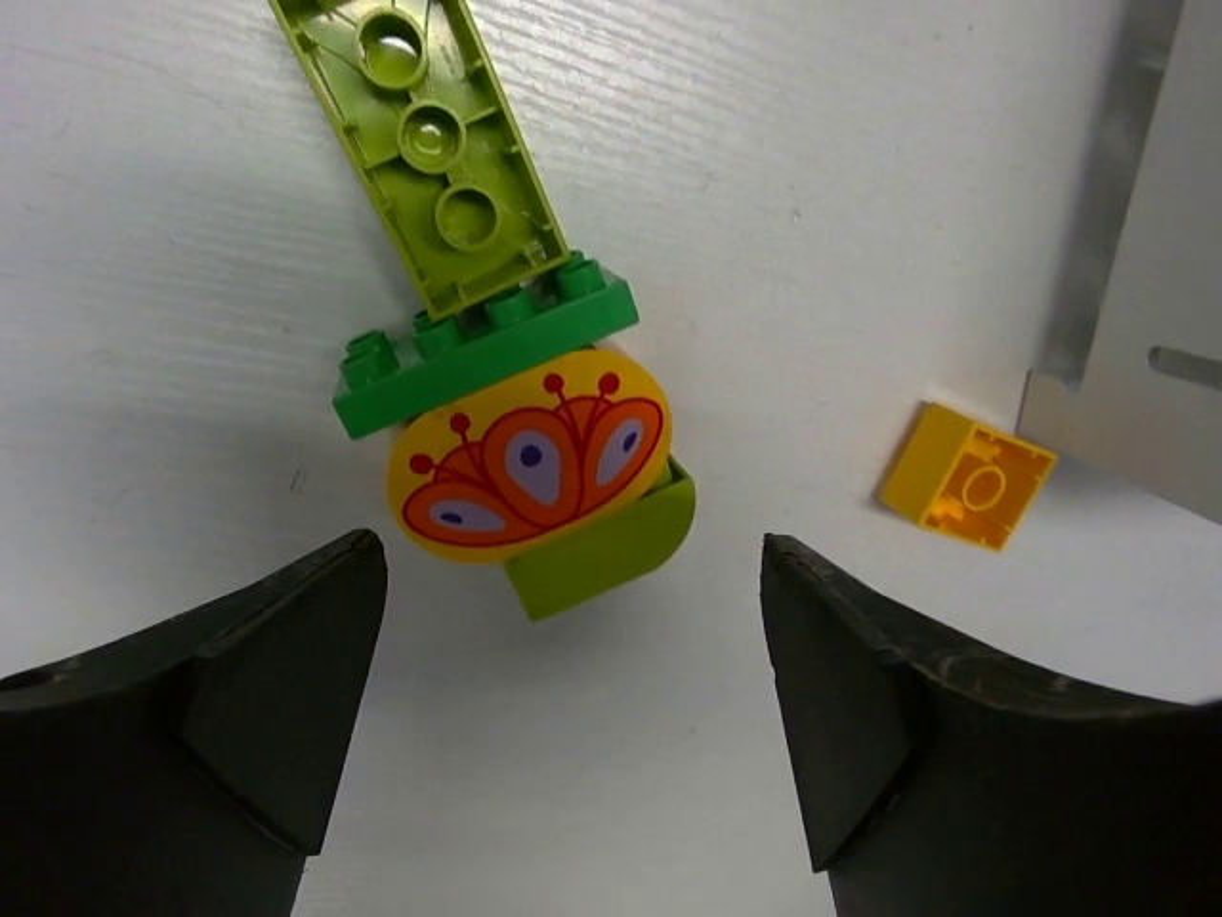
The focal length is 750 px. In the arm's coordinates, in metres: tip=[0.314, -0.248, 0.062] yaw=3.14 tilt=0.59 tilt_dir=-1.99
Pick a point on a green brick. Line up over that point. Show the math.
Green brick: at (487, 356)
Where the gripper would land: (551, 514)
Gap right in the picture: about -0.012 m
Gap up in the picture: about 0.036 m
Picture right, in the arm's axes = (cos(yaw), sin(yaw)) = (cos(3.14), sin(3.14)) = (-1.000, 0.002)
Picture up, in the arm's axes = (-sin(yaw), cos(yaw)) = (-0.002, -1.000)
Move = gap right * picture right + gap up * picture up = -0.012 * (-1.000, 0.002) + 0.036 * (-0.002, -1.000) = (0.012, -0.036) m
Target = tip + move = (0.314, -0.248) + (0.012, -0.036) = (0.326, -0.284) m
Distance to move = sqrt(0.012^2 + (-0.036)^2) = 0.038 m
Lined up before the move (within 0.02 m)? 0.038 >= 0.02, so no
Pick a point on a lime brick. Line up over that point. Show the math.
Lime brick: at (611, 547)
Where the gripper would land: (551, 514)
Gap right in the picture: about 0.014 m
Gap up in the picture: about -0.010 m
Picture right, in the arm's axes = (cos(yaw), sin(yaw)) = (cos(3.14), sin(3.14)) = (-1.000, 0.002)
Picture up, in the arm's axes = (-sin(yaw), cos(yaw)) = (-0.002, -1.000)
Move = gap right * picture right + gap up * picture up = 0.014 * (-1.000, 0.002) + (-0.010) * (-0.002, -1.000) = (-0.014, 0.010) m
Target = tip + move = (0.314, -0.248) + (-0.014, 0.010) = (0.300, -0.238) m
Distance to move = sqrt((-0.014)^2 + 0.010^2) = 0.017 m
Lined up before the move (within 0.02 m)? 0.017 < 0.02, so yes
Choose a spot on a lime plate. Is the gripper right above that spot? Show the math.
Lime plate: at (424, 155)
Where the gripper would land: (551, 514)
Gap right in the picture: about -0.021 m
Gap up in the picture: about 0.074 m
Picture right, in the arm's axes = (cos(yaw), sin(yaw)) = (cos(3.14), sin(3.14)) = (-1.000, 0.002)
Picture up, in the arm's axes = (-sin(yaw), cos(yaw)) = (-0.002, -1.000)
Move = gap right * picture right + gap up * picture up = -0.021 * (-1.000, 0.002) + 0.074 * (-0.002, -1.000) = (0.021, -0.074) m
Target = tip + move = (0.314, -0.248) + (0.021, -0.074) = (0.335, -0.322) m
Distance to move = sqrt(0.021^2 + (-0.074)^2) = 0.077 m
Lined up (within 0.02 m)? 0.077 >= 0.02, so no
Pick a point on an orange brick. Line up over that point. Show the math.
Orange brick: at (969, 480)
Where the gripper would land: (551, 514)
Gap right in the picture: about 0.117 m
Gap up in the picture: about -0.006 m (measured parallel to the ground, though from here the point appears above the landing spot)
Picture right, in the arm's axes = (cos(yaw), sin(yaw)) = (cos(3.14), sin(3.14)) = (-1.000, 0.002)
Picture up, in the arm's axes = (-sin(yaw), cos(yaw)) = (-0.002, -1.000)
Move = gap right * picture right + gap up * picture up = 0.117 * (-1.000, 0.002) + (-0.006) * (-0.002, -1.000) = (-0.117, 0.006) m
Target = tip + move = (0.314, -0.248) + (-0.117, 0.006) = (0.197, -0.242) m
Distance to move = sqrt((-0.117)^2 + 0.006^2) = 0.117 m
Lined up before the move (within 0.02 m)? 0.117 >= 0.02, so no
